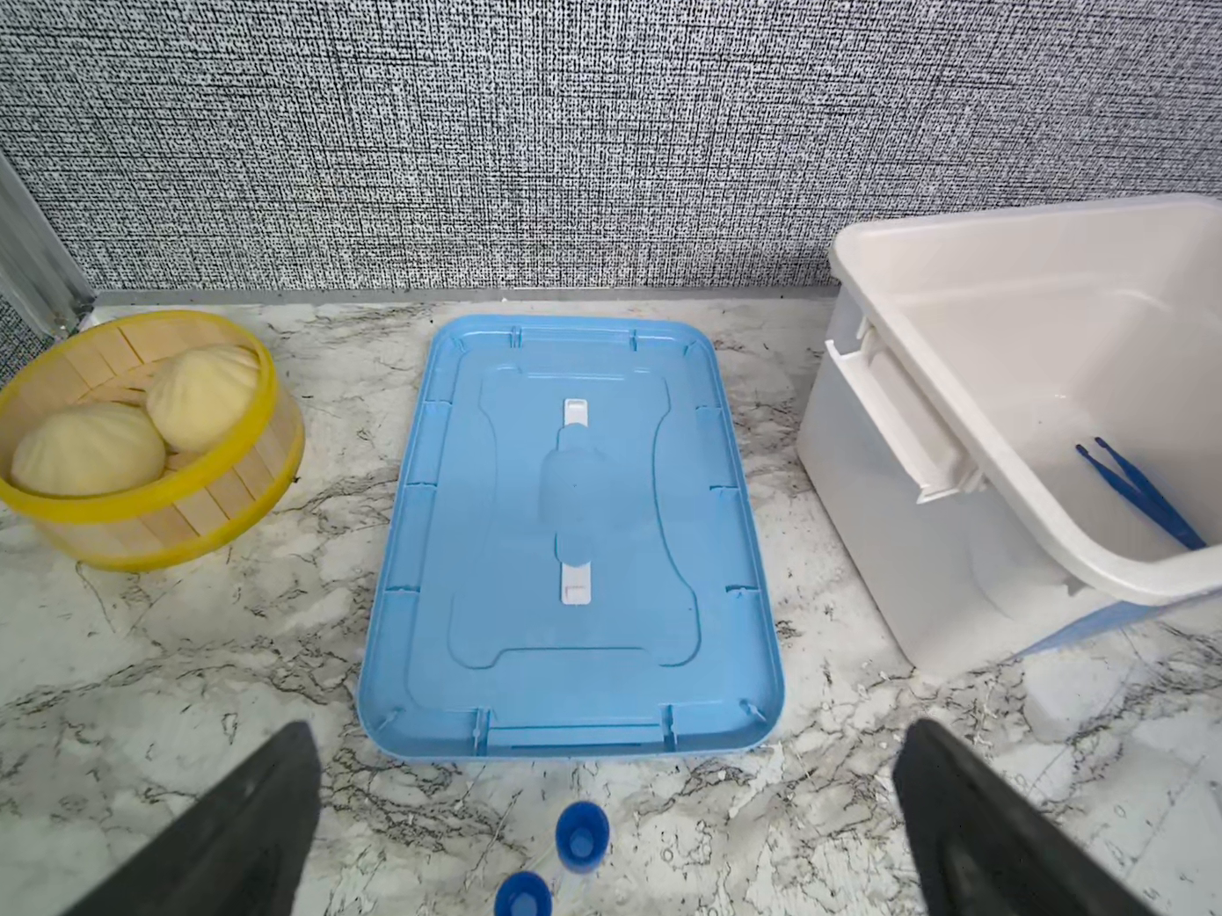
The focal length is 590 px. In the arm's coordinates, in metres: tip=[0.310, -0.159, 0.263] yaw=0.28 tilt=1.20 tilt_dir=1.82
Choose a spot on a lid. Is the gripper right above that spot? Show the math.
Lid: pixel (568, 518)
Where the gripper would land: (571, 857)
Gap right in the image ~ 0.000 m
Gap up in the image ~ 0.202 m
Image right, in the arm's axes = (cos(yaw), sin(yaw)) = (cos(0.28), sin(0.28)) = (0.961, 0.276)
Image up, in the arm's axes = (-sin(yaw), cos(yaw)) = (-0.276, 0.961)
Move = gap right * image right + gap up * image up = 0.000 * (0.961, 0.276) + 0.202 * (-0.276, 0.961) = (-0.056, 0.194) m
Target = tip + move = (0.310, -0.159) + (-0.056, 0.194) = (0.254, 0.035) m
Distance to move = sqrt((-0.056)**2 + 0.194**2) = 0.202 m
Lined up (within 0.02 m)? 0.202 >= 0.02, so no
